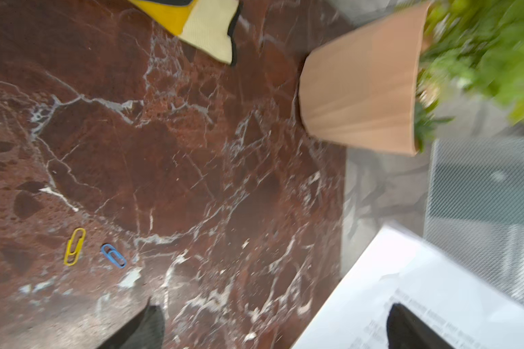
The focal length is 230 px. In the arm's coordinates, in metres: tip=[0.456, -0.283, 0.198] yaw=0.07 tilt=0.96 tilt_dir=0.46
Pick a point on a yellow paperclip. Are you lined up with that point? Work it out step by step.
Yellow paperclip: at (69, 253)
Going straight down, the gripper lands at: (111, 229)
Offset right in the image ≈ -0.030 m
Offset up in the image ≈ -0.010 m
Image right, in the arm's axes = (cos(yaw), sin(yaw)) = (cos(0.07), sin(0.07)) = (0.998, 0.070)
Image up, in the arm's axes = (-sin(yaw), cos(yaw)) = (-0.070, 0.998)
Move = offset right × image right + offset up × image up = -0.030 × (0.998, 0.070) + (-0.010) × (-0.070, 0.998) = (-0.029, -0.012) m
Goal = tip + move = (0.456, -0.283) + (-0.029, -0.012) = (0.427, -0.295) m
Distance to move = √((-0.029)² + (-0.012)²) = 0.031 m
Lined up (within 0.02 m)? 0.031 ≥ 0.02, so no
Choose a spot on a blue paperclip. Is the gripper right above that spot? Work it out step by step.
Blue paperclip: at (108, 250)
Going straight down, the gripper lands at: (111, 229)
Offset right in the image ≈ -0.004 m
Offset up in the image ≈ -0.017 m
Image right, in the arm's axes = (cos(yaw), sin(yaw)) = (cos(0.07), sin(0.07)) = (0.998, 0.070)
Image up, in the arm's axes = (-sin(yaw), cos(yaw)) = (-0.070, 0.998)
Move = offset right × image right + offset up × image up = -0.004 × (0.998, 0.070) + (-0.017) × (-0.070, 0.998) = (-0.003, -0.017) m
Goal = tip + move = (0.456, -0.283) + (-0.003, -0.017) = (0.453, -0.300) m
Distance to move = √((-0.003)² + (-0.017)²) = 0.017 m
Lined up (within 0.02 m)? 0.017 < 0.02, so yes
